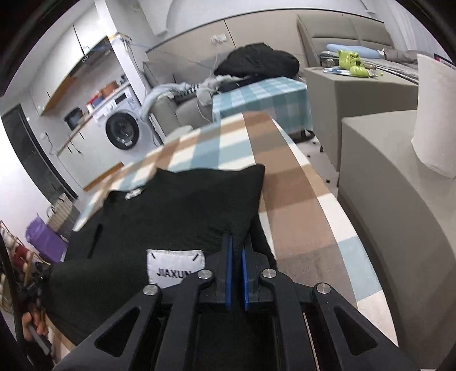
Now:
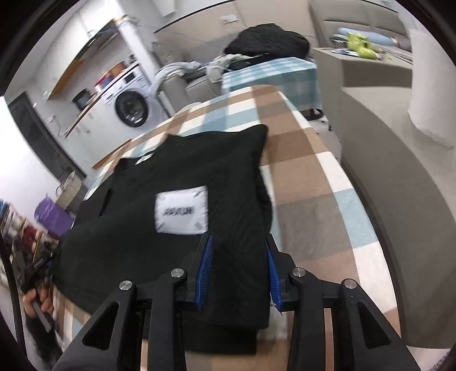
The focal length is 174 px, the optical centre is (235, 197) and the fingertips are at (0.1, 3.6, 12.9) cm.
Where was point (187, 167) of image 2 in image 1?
[180, 213]
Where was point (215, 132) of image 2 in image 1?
[208, 170]
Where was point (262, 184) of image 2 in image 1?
[263, 235]
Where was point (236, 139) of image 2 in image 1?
[231, 182]
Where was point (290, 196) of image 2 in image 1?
[292, 249]
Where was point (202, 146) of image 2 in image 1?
[195, 187]
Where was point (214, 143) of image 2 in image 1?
[208, 184]
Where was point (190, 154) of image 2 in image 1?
[182, 198]
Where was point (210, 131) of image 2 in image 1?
[202, 168]
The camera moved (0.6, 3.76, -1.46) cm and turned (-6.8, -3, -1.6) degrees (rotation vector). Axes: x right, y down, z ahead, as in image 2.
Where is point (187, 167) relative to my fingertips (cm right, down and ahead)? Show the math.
Match in image 1: (180, 213)
Lens distortion: small
With the camera's turn undone = (180, 213) rotated by (6.8, 3, 1.6) degrees = (190, 191)
Disparity in y = 191 − 167 = 24 px
Pixels from centre = 191 − 197 = -6 px
Depth = (focal length × move down − pixels from centre × move ahead) / disparity = (174 × 3.76 − (-6) × (-1.46)) / 24 = (654.24 − 8.76) / 24 = 645.48 / 24 = 26.9 cm
Right of the camera ≈ -7.6 cm
Down from the camera ≈ -4.8 cm
From the fingertips = (right, down, depth) − fingertips = (-7.6, -4.8, 26.9) − (0.1, 3.6, 12.9) = (-7.7, -8.4, 14.0) cm
Between the fingers? no
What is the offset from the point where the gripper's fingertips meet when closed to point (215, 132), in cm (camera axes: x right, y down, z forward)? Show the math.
Match in image 1: (208, 170)
Lens distortion: too large to triangulate
Depth ≈ 31.6 cm
Right of the camera ≈ -3.8 cm
Down from the camera ≈ -12.4 cm
From the fingertips = (right, down, depth) − fingertips = (-3.8, -12.4, 31.6) − (0.1, 3.6, 12.9) = (-3.9, -16.0, 18.7) cm
Between the fingers? no
